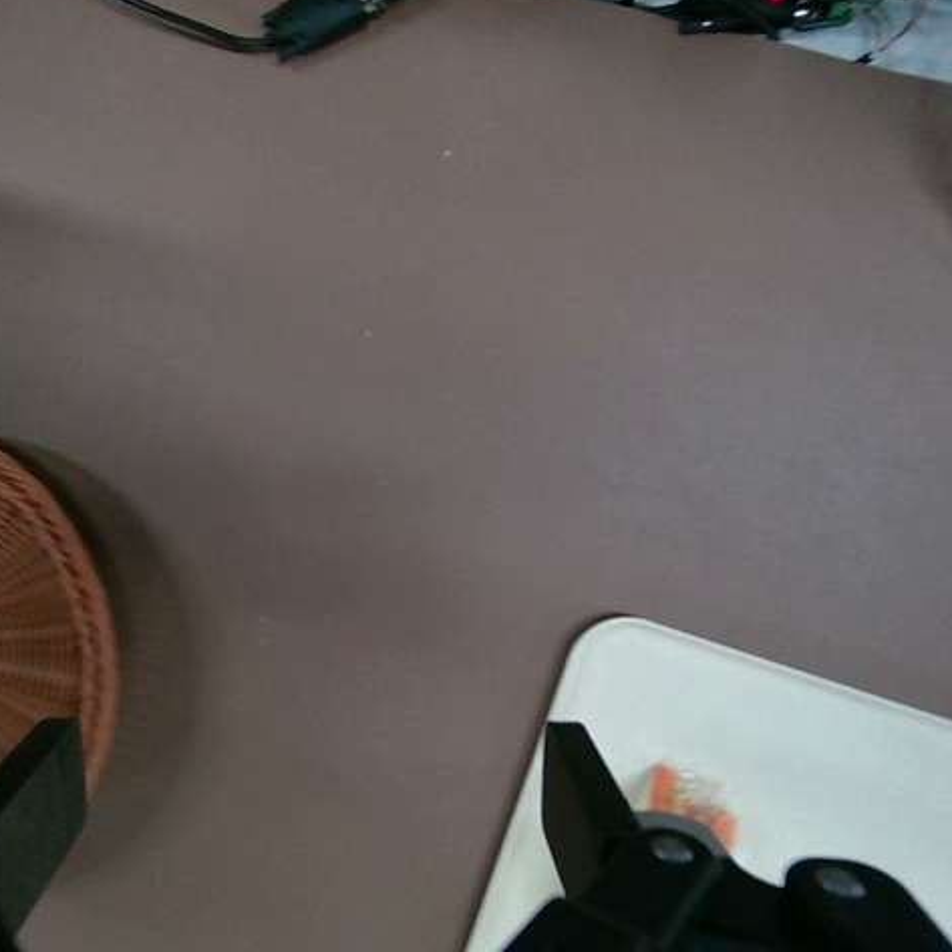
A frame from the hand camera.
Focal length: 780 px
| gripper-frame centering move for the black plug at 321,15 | 1.9 centimeters to the left, 26.8 centimeters up. |
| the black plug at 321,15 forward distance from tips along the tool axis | 33.2 centimeters. |
